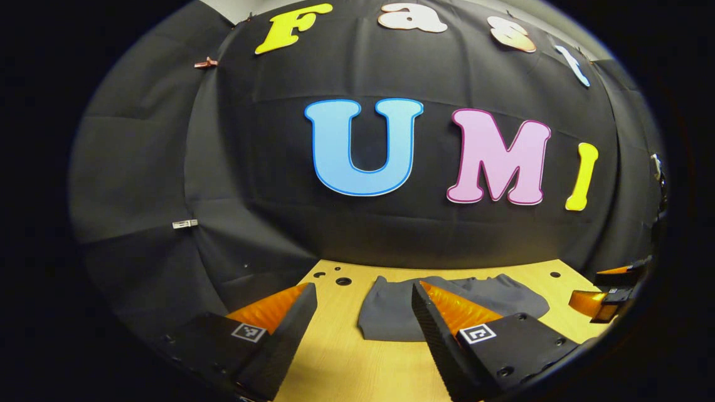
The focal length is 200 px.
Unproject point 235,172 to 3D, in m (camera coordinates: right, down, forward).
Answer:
(-0.471, -0.119, 0.665)

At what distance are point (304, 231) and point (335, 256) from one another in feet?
0.549

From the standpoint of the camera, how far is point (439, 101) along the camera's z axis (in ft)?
1.502

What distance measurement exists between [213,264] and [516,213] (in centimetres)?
111.4

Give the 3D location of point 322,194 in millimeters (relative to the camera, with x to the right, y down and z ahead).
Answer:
(-111, -24, 630)

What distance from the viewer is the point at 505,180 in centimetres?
48.2

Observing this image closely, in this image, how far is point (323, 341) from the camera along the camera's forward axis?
36.2 cm

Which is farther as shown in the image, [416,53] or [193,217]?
[193,217]

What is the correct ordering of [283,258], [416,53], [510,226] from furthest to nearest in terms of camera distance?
[283,258], [510,226], [416,53]

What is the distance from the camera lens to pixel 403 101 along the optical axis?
1.558 ft

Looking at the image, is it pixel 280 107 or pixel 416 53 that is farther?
pixel 280 107

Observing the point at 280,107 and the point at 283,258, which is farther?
the point at 283,258

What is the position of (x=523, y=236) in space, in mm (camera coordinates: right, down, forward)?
(599, 151, 536)

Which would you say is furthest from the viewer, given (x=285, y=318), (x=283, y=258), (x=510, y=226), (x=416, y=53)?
(x=283, y=258)

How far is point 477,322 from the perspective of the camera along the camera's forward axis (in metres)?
0.076

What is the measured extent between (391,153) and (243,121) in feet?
1.761

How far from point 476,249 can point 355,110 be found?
652 millimetres

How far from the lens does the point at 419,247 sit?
653 millimetres

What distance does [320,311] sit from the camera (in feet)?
1.595

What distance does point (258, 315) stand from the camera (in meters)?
0.091

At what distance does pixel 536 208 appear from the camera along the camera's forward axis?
48.4 cm

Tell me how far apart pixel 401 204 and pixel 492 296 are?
459mm

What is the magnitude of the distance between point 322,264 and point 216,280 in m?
0.460
